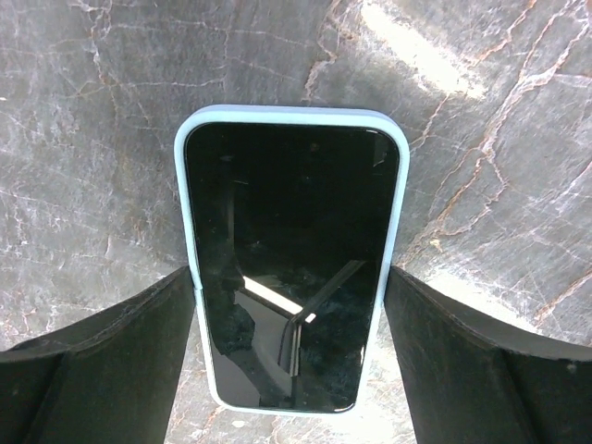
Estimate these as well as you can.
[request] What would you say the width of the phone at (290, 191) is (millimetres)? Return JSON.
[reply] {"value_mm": 77}
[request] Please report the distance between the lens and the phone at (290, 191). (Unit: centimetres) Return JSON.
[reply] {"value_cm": 12.4}
